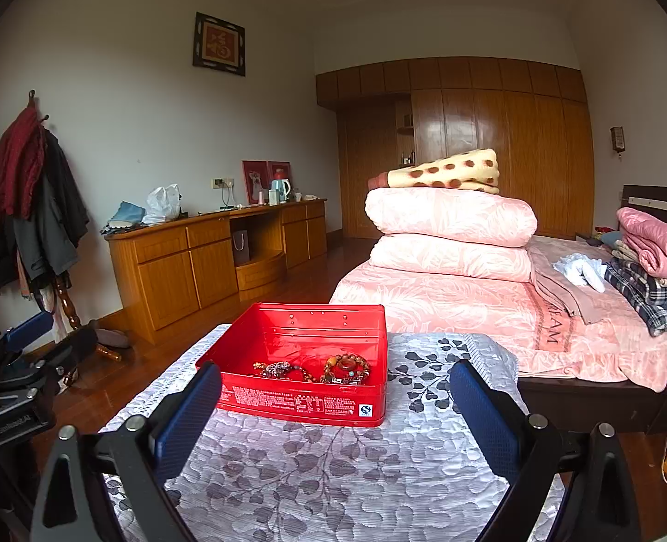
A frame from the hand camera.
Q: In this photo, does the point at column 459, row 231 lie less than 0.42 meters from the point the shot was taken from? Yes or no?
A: no
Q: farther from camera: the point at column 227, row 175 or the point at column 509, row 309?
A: the point at column 227, row 175
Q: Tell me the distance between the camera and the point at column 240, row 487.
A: approx. 0.22 meters
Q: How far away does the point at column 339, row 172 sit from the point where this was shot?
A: approx. 4.30 meters
